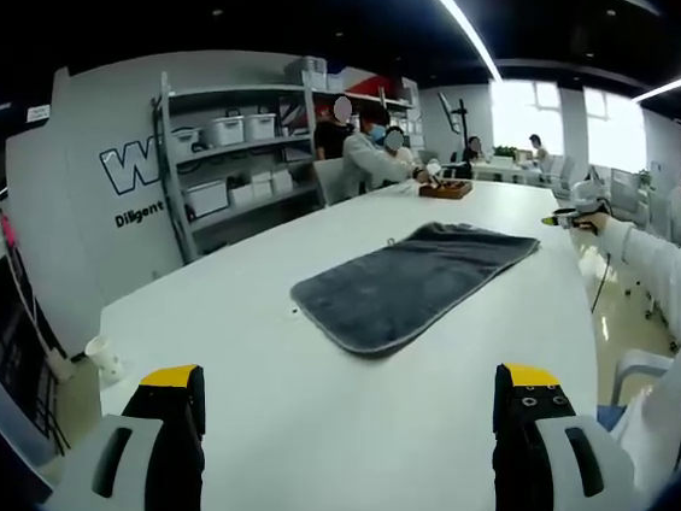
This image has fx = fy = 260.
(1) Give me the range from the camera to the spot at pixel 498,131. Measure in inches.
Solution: 185.1
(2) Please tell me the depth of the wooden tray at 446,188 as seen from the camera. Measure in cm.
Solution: 132.7
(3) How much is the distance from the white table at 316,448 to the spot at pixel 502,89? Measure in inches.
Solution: 272.5
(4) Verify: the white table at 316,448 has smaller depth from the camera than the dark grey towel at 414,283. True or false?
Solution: true
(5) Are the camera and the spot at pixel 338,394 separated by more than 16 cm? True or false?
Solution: true
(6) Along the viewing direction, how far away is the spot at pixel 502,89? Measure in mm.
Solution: 4184
